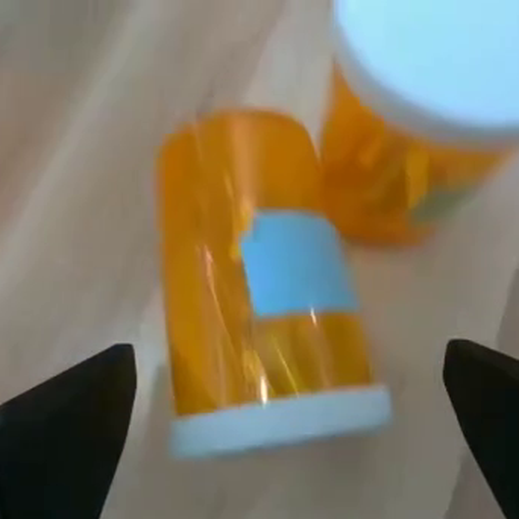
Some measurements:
If a tool sweeps the wide-capped bottle at (466, 91) rightward in the camera image, does the wide-capped bottle at (466, 91) get closer to the small orange medicine bottle at (261, 328)?
(A) yes
(B) no
=> B
To push the wide-capped bottle at (466, 91) away from the small orange medicine bottle at (261, 328), should I put my hand on the right or left side of the wide-capped bottle at (466, 91), as seen from the camera?
(A) left
(B) right
=> A
Reading the image from its top edge downward, does the small orange medicine bottle at (261, 328) come before the wide-capped bottle at (466, 91)?
(A) no
(B) yes
=> A
If the picture loses rows of pixels from its bottom, does the small orange medicine bottle at (261, 328) outlast the wide-capped bottle at (466, 91)?
(A) yes
(B) no
=> B
